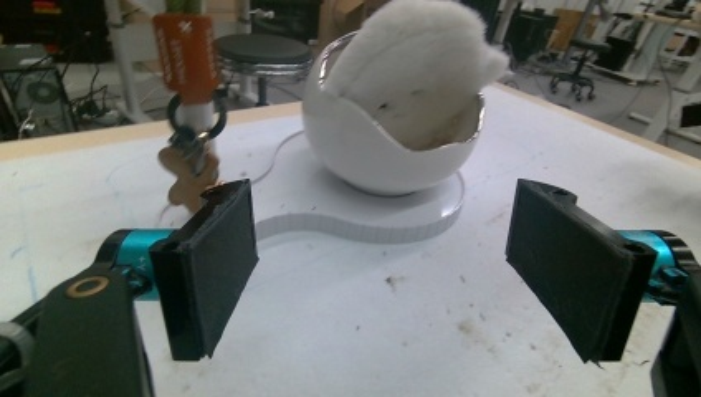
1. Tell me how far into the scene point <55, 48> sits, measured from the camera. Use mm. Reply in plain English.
Measured from the camera, point <55, 48> is 2201 mm away.
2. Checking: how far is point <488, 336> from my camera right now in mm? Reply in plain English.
From the viewpoint of this photo, point <488, 336> is 205 mm away.
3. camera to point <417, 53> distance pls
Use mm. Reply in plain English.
Point <417, 53> has a depth from the camera of 208 mm.
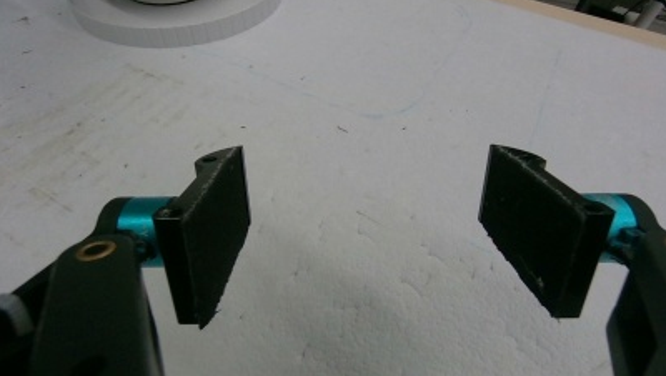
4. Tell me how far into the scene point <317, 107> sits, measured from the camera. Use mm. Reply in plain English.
Measured from the camera, point <317, 107> is 222 mm away.
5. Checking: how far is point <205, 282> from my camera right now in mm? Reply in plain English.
From the viewpoint of this photo, point <205, 282> is 82 mm away.
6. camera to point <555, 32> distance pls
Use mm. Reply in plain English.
Point <555, 32> has a depth from the camera of 287 mm.
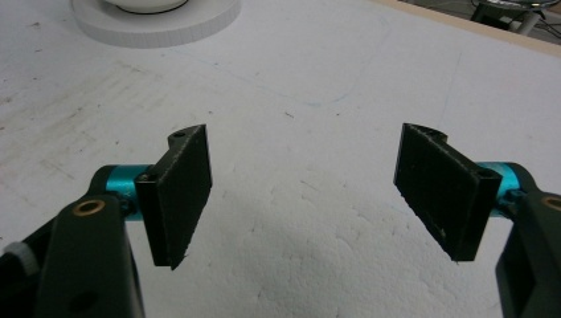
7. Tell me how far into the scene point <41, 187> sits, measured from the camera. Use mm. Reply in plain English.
Measured from the camera, point <41, 187> is 166 mm away.
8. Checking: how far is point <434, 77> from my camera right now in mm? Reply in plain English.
From the viewpoint of this photo, point <434, 77> is 247 mm away.
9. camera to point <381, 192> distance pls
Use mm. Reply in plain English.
Point <381, 192> has a depth from the camera of 173 mm.
